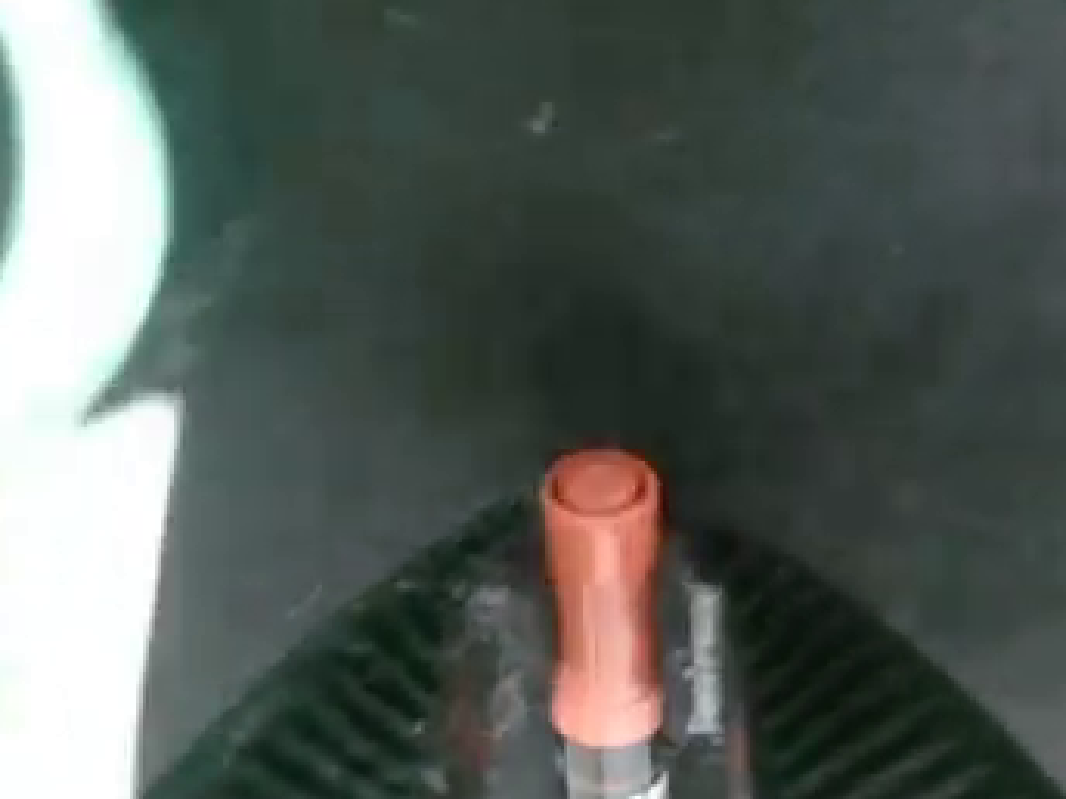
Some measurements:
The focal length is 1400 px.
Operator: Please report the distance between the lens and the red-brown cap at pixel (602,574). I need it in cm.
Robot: About 12.0 cm
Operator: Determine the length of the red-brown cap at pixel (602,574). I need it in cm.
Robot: About 2.8 cm
